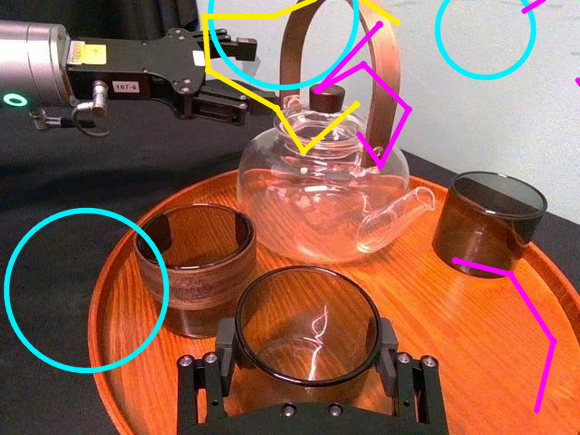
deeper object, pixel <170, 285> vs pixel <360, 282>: pixel <360, 282>
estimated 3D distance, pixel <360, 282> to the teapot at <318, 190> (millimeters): 77
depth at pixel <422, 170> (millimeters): 443
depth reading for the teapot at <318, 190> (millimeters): 248
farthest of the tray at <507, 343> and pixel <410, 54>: pixel <410, 54>
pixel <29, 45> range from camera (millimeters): 238
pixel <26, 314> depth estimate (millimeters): 241
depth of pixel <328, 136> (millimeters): 258
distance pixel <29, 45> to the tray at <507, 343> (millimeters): 371
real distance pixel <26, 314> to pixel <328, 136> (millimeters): 243
